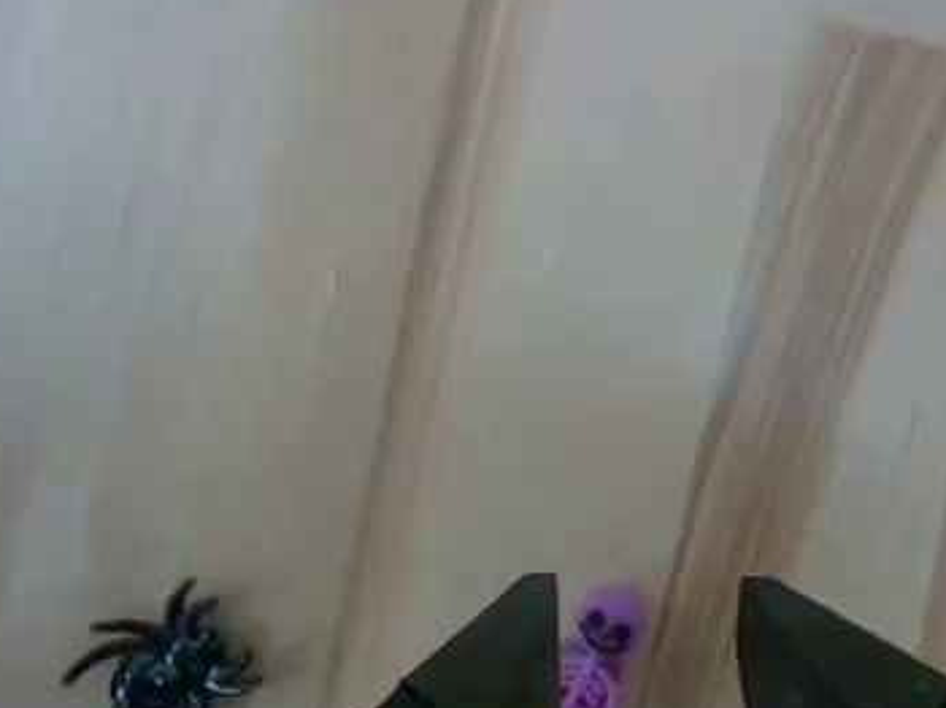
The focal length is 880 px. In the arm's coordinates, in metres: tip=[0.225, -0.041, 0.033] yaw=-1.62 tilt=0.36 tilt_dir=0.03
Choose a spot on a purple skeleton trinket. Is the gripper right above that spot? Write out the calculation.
Purple skeleton trinket: pixel (598, 676)
Spot straight below the gripper: (639, 574)
Gap right in the image ≈ -0.007 m
Gap up in the image ≈ -0.017 m
Image right, in the arm's axes = (cos(yaw), sin(yaw)) = (cos(-1.62), sin(-1.62)) = (-0.049, -0.999)
Image up, in the arm's axes = (-sin(yaw), cos(yaw)) = (0.999, -0.049)
Move = gap right × image right + gap up × image up = -0.007 × (-0.049, -0.999) + (-0.017) × (0.999, -0.049) = (-0.017, 0.008) m
Target = tip + move = (0.225, -0.041) + (-0.017, 0.008) = (0.208, -0.033) m
Distance to move = √((-0.017)² + 0.008²) = 0.019 m
Lined up (within 0.02 m)? 0.019 < 0.02, so yes
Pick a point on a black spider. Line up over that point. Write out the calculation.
Black spider: pixel (166, 663)
Spot straight below the gripper: (639, 574)
Gap right in the image ≈ -0.084 m
Gap up in the image ≈ -0.015 m
Image right, in the arm's axes = (cos(yaw), sin(yaw)) = (cos(-1.62), sin(-1.62)) = (-0.049, -0.999)
Image up, in the arm's axes = (-sin(yaw), cos(yaw)) = (0.999, -0.049)
Move = gap right × image right + gap up × image up = -0.084 × (-0.049, -0.999) + (-0.015) × (0.999, -0.049) = (-0.011, 0.085) m
Target = tip + move = (0.225, -0.041) + (-0.011, 0.085) = (0.214, 0.044) m
Distance to move = √((-0.011)² + 0.085²) = 0.086 m
Lined up before the move (within 0.02 m)? 0.086 ≥ 0.02, so no
